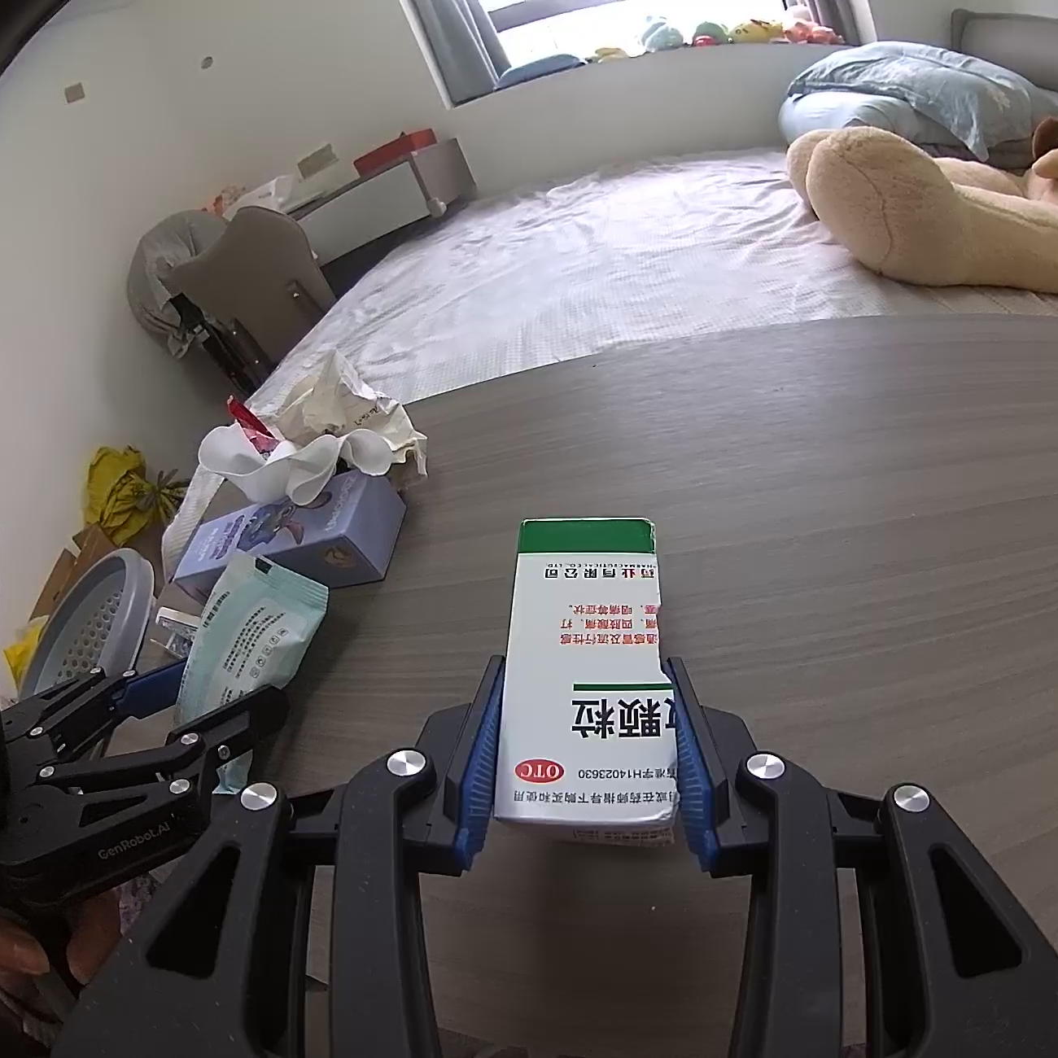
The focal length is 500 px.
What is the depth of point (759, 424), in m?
0.203
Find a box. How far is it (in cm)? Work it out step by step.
Pixel: (587, 721)
Opposite edges: (505, 674), (670, 683)
Apparent span = sqrt((670 - 505)**2 + (683 - 674)**2) = 165 px
True span ~ 3.7 cm
Depth = focal length * true span / apparent span = 500 * 3.7 / 165 = 11.2 cm
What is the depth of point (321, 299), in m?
1.093
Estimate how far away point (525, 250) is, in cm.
79.6
